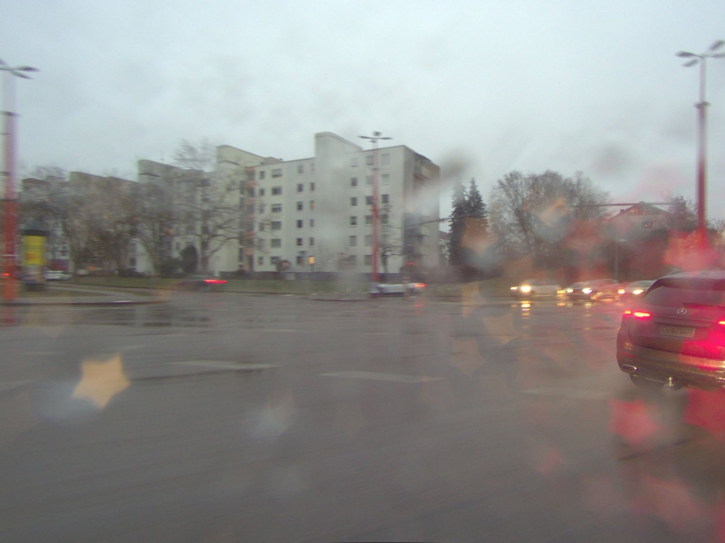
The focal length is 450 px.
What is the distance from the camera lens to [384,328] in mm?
11159

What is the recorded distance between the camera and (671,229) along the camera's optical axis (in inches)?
856

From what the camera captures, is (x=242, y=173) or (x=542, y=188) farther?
(x=242, y=173)

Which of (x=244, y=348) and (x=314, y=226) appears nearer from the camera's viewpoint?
(x=244, y=348)

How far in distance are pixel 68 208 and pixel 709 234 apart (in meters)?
60.4

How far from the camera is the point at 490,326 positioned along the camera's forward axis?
11.9m

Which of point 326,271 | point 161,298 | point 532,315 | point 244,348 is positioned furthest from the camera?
point 326,271

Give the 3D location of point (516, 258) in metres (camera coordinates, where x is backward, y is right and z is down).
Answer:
(-52.36, 18.43, -1.53)

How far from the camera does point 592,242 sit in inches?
2282

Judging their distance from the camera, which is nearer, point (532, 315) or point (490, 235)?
point (532, 315)

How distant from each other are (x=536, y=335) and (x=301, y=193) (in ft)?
209

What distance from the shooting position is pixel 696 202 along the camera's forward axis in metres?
21.9

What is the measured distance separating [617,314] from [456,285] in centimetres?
4283

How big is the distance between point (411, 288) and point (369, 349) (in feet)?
102

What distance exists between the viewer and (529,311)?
55.2ft

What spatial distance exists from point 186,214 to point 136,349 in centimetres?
4067

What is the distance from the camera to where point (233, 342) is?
913 centimetres

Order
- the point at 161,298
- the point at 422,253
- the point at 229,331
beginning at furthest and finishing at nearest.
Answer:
the point at 422,253
the point at 161,298
the point at 229,331

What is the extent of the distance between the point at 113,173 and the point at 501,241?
160 feet

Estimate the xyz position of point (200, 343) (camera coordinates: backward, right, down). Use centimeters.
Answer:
(-893, -315, 136)

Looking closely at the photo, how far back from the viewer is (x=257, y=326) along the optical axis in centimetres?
1131

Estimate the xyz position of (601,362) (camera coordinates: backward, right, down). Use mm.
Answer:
(-4899, 2714, 991)

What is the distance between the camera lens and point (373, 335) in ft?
33.4
